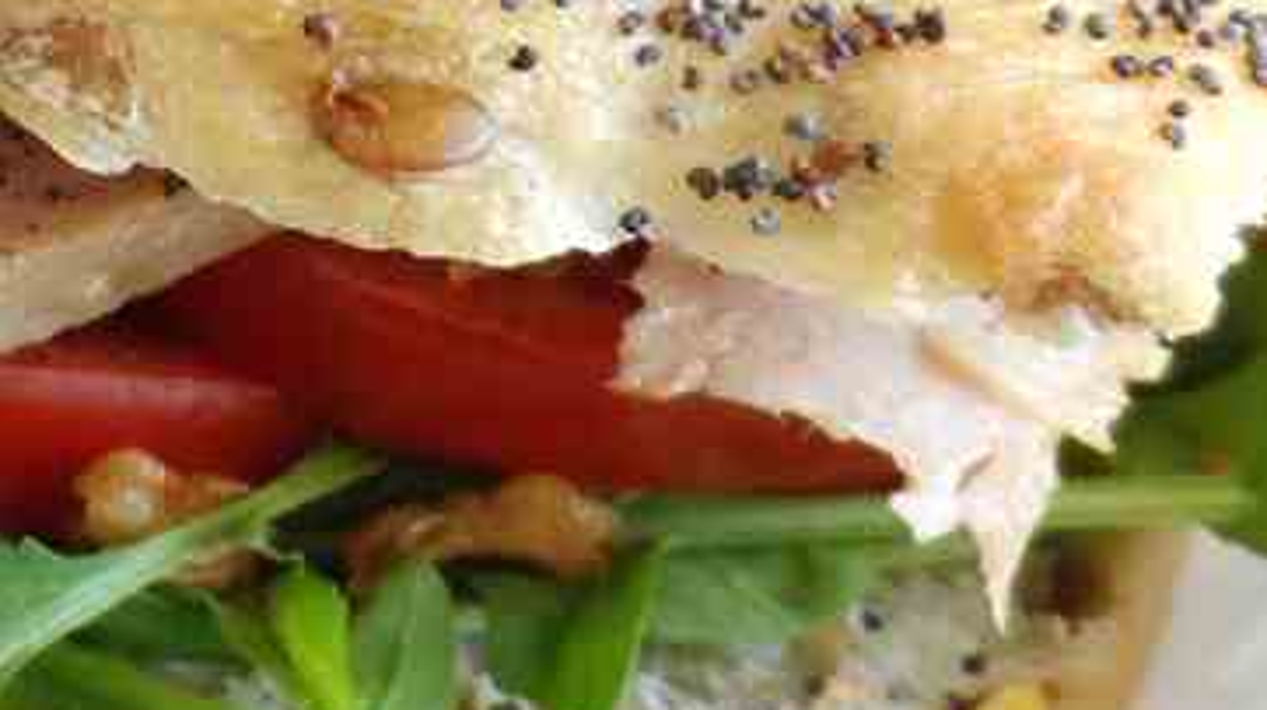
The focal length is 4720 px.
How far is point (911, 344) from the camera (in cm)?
25.4
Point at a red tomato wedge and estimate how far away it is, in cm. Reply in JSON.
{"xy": [491, 368], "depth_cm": 26.3}
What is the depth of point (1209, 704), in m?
0.288
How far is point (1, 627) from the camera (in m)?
0.252
